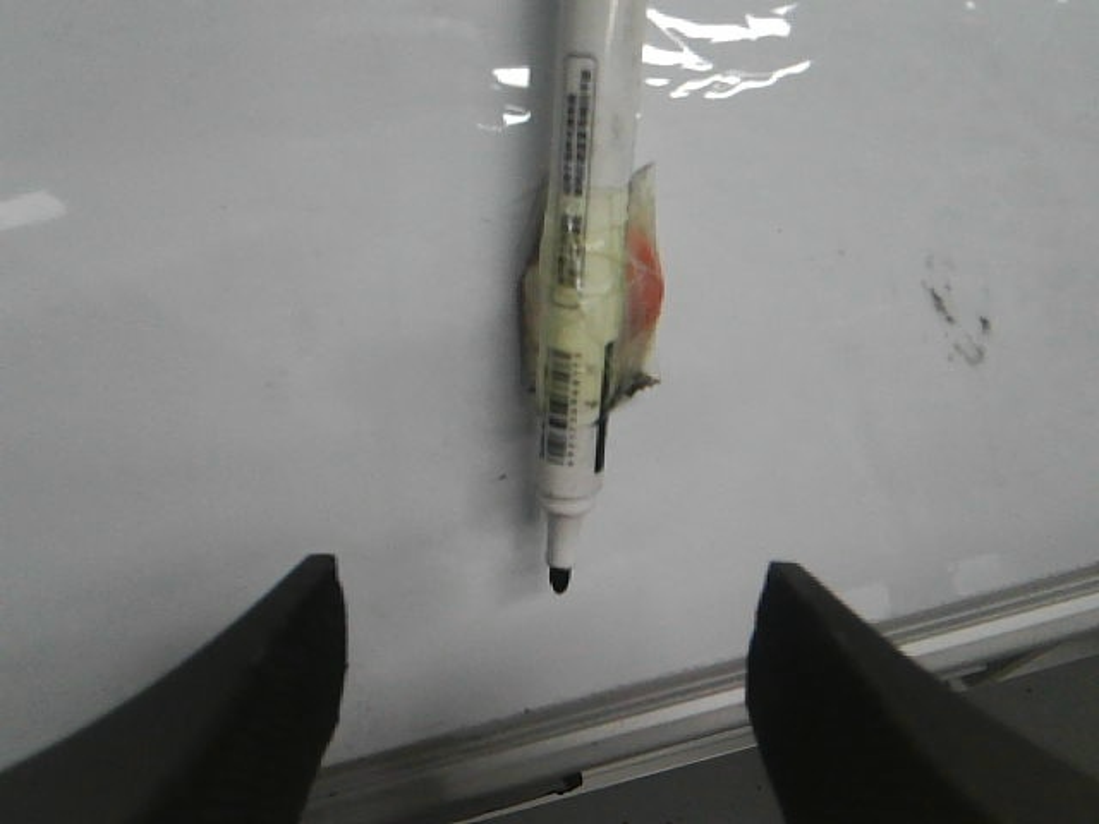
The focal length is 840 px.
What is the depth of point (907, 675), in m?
0.09
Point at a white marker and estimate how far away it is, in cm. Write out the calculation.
Position in the image: (582, 309)
Edge pixels: (540, 291), (624, 297)
Apparent size = sqrt((624 - 540)^2 + (297 - 291)^2) = 84 px
Real size ≈ 1.6 cm
Depth = focal length * real size / apparent size = 840 * 1.6 / 84 = 16.0 cm
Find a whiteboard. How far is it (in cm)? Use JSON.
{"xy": [242, 344], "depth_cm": 17.2}
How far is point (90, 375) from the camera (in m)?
0.17
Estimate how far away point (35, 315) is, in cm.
16.4
